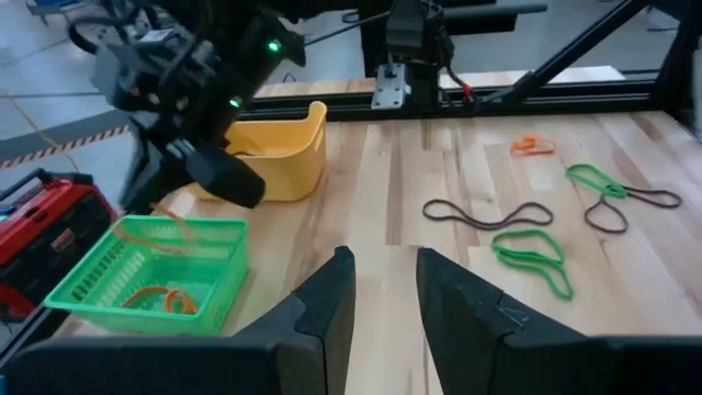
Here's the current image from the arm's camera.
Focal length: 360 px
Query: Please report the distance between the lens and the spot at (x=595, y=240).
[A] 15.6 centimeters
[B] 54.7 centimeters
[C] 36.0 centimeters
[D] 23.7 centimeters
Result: [C] 36.0 centimeters
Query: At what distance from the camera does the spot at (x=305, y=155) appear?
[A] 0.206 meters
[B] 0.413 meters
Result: [B] 0.413 meters
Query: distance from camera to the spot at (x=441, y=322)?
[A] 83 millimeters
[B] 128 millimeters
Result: [A] 83 millimeters
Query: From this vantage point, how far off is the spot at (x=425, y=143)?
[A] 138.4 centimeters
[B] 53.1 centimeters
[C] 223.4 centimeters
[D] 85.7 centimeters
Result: [B] 53.1 centimeters
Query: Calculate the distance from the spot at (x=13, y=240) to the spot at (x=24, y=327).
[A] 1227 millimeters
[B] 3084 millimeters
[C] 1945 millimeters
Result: [A] 1227 millimeters
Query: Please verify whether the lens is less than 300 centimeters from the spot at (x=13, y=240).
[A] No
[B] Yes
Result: [B] Yes
